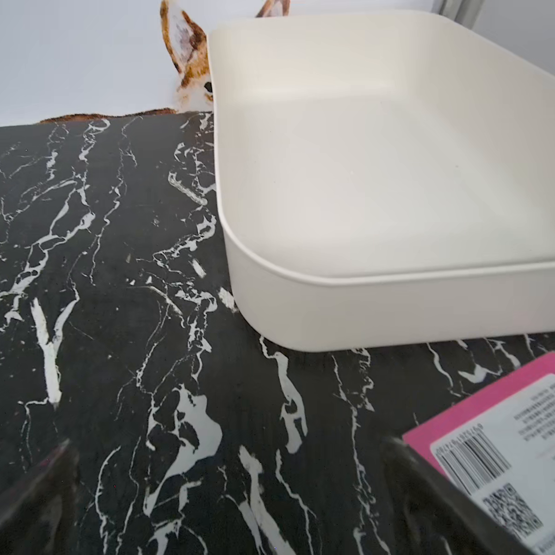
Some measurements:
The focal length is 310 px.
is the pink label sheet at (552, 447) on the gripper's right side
yep

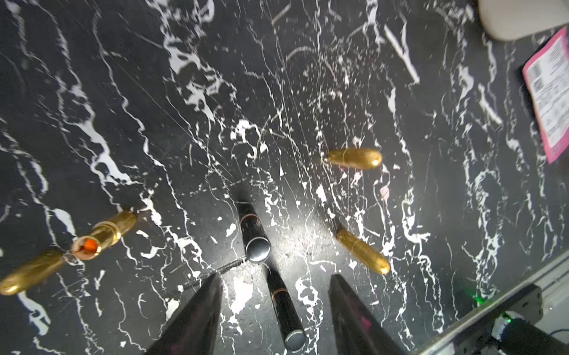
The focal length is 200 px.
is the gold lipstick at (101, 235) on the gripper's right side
nope

